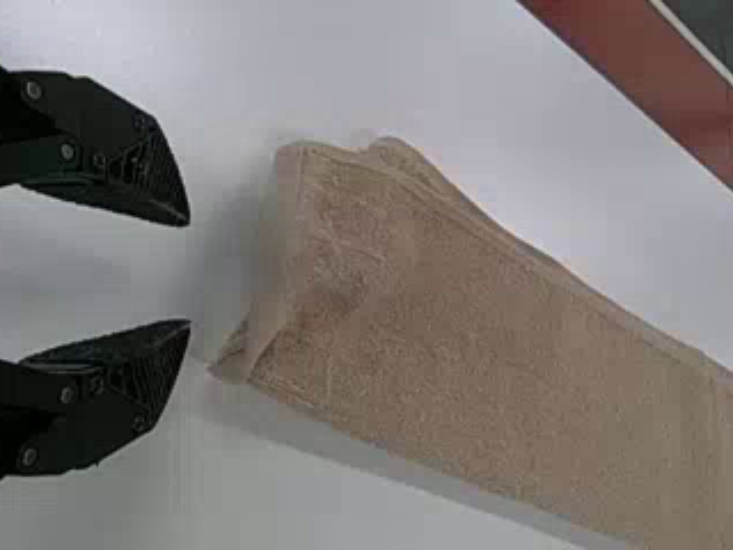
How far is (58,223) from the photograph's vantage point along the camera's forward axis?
8.53 inches

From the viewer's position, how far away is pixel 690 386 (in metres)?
0.411

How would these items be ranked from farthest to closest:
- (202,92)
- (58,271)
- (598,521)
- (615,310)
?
(615,310)
(598,521)
(202,92)
(58,271)

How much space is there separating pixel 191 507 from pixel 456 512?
148 mm

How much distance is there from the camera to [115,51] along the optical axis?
0.818ft

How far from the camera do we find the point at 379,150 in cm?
30.6

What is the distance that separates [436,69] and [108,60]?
22.4 centimetres

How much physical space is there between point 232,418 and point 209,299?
58 millimetres

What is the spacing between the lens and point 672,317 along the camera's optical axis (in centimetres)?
44.5

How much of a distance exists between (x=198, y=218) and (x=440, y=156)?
177 millimetres

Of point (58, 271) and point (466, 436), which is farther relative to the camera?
point (466, 436)

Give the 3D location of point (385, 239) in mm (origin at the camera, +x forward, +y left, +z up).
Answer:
(271, -10, 19)

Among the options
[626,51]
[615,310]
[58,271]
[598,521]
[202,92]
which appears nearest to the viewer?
[58,271]

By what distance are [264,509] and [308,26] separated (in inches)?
11.19

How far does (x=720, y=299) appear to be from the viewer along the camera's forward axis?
0.497 meters

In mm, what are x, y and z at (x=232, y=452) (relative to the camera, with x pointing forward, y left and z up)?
(228, 62, -82)

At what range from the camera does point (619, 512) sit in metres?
0.336

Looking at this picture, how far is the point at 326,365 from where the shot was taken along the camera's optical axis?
9.88 inches

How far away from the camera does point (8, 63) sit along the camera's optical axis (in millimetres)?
222

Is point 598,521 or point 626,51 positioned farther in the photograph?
point 626,51

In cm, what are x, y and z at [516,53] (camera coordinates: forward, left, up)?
(42.8, -13.0, 19.2)

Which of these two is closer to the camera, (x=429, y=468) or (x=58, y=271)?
(x=58, y=271)

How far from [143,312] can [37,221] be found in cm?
5.9
